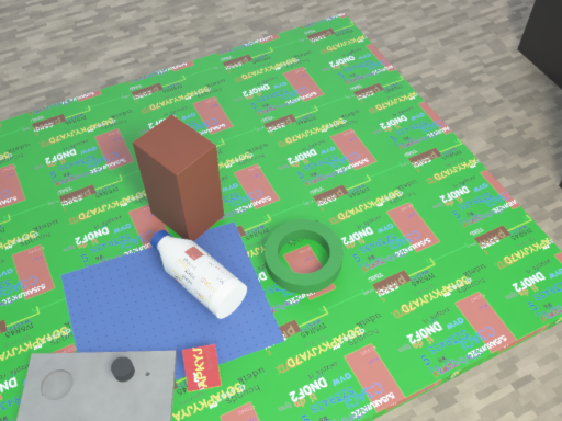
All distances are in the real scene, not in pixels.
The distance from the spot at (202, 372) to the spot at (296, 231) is 25.0 cm.
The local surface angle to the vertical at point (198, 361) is 61°.
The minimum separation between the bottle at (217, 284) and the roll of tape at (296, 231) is 4.7 cm.
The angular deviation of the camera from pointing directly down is 37°.
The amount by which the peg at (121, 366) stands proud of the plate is 1.7 cm.
